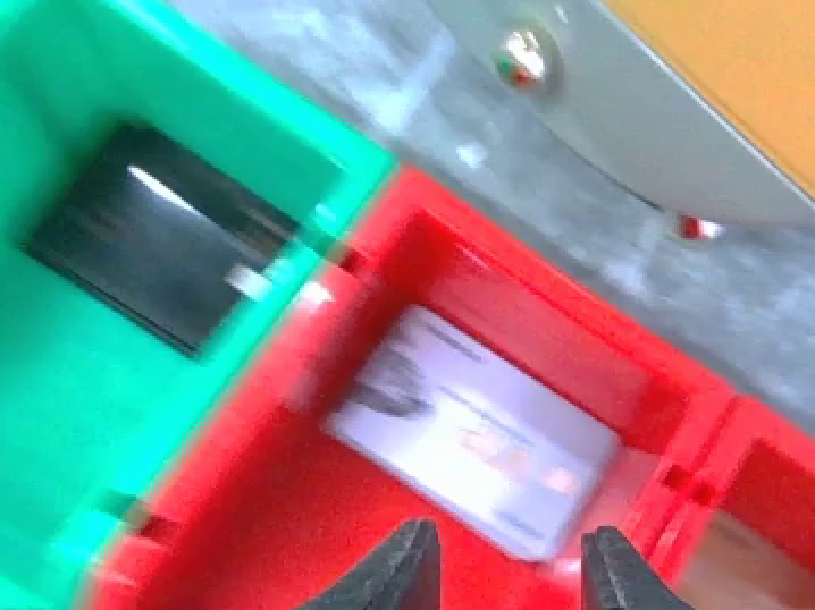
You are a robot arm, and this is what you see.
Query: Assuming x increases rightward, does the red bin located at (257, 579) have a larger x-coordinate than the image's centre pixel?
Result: no
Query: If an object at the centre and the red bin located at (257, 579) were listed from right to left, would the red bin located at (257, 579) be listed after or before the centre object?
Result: after
